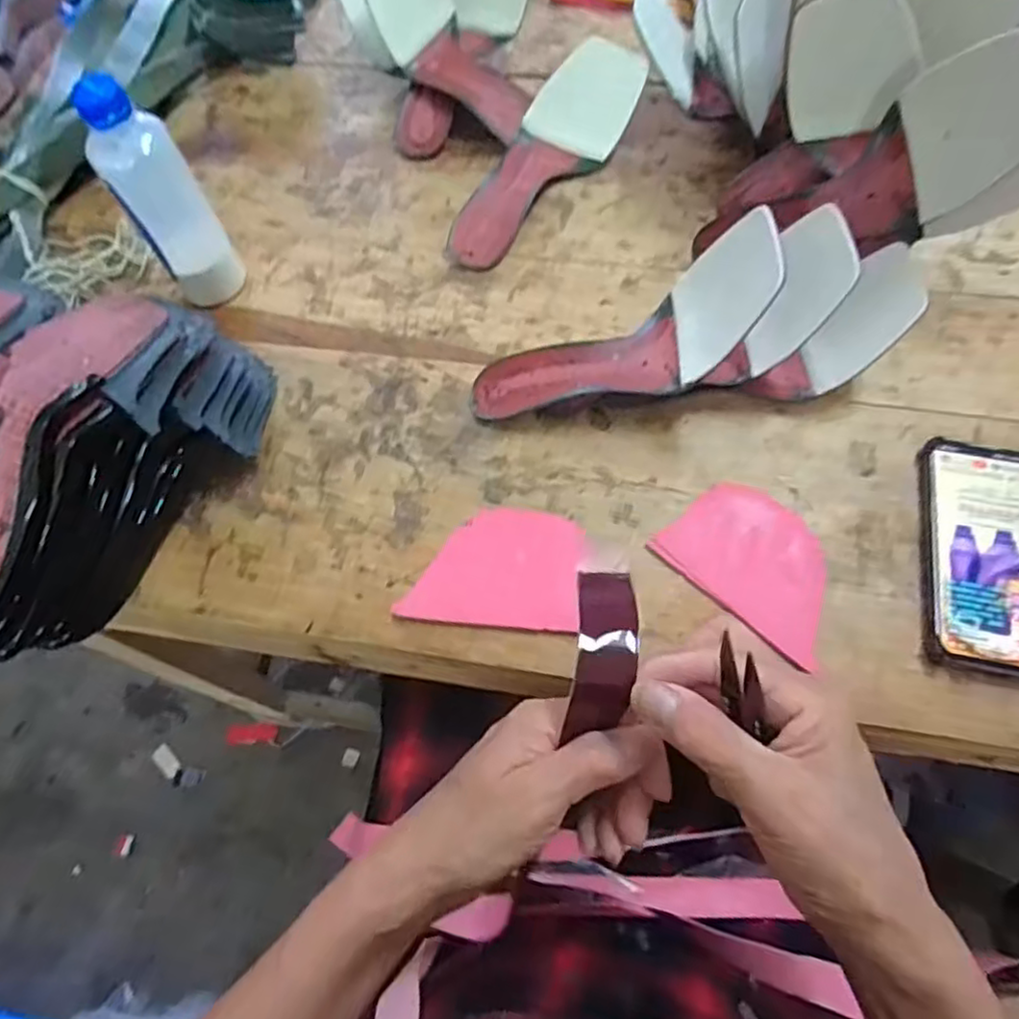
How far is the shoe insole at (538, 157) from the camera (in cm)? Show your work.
Edge pixels: (624, 47), (479, 270)
True span: about 24.1 cm
Span in pixels = sqrt((624 - 479)^2 + (270 - 47)^2) = 266 px
Focal length: about 660 px
Distance = focal length * true span / span in pixels = 660 * 24.1 / 266 = 59.8 cm
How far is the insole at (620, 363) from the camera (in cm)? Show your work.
Edge pixels: (474, 415), (779, 237)
True span: about 25.6 cm
Span in pixels = sqrt((779 - 474)^2 + (415 - 237)^2) = 353 px
Distance = focal length * true span / span in pixels = 660 * 25.6 / 353 = 47.9 cm
